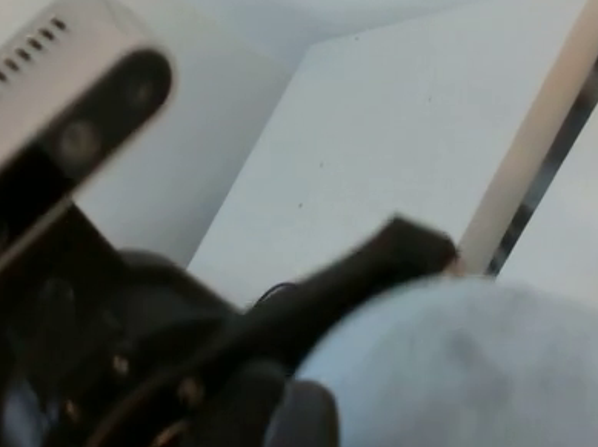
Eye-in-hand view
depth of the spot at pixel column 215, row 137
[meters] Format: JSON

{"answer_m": 1.47}

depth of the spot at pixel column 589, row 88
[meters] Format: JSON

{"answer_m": 0.77}

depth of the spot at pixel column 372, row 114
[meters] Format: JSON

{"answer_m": 1.01}

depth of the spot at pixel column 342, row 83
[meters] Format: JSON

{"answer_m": 1.13}

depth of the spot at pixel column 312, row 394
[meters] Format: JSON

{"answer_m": 0.11}

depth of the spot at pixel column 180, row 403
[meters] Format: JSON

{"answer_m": 0.18}

